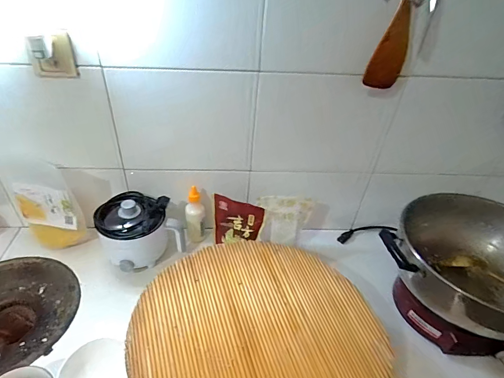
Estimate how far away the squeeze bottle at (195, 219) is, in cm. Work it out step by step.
Edge pixels: (195, 186), (195, 245)
Real span ≈ 16.4 cm
Span in the image = 245 - 186 = 59 px
Focal length ≈ 330 px
Depth = focal length × real span / span in the image = 330 × 16.4 / 59 = 91.7 cm
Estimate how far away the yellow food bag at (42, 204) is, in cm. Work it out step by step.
Edge pixels: (23, 160), (68, 248)
Real span ≈ 26.1 cm
Span in the image = √((68 - 23)² + (248 - 160)²) = 99 px
Depth = focal length × real span / span in the image = 330 × 26.1 / 99 = 87.0 cm
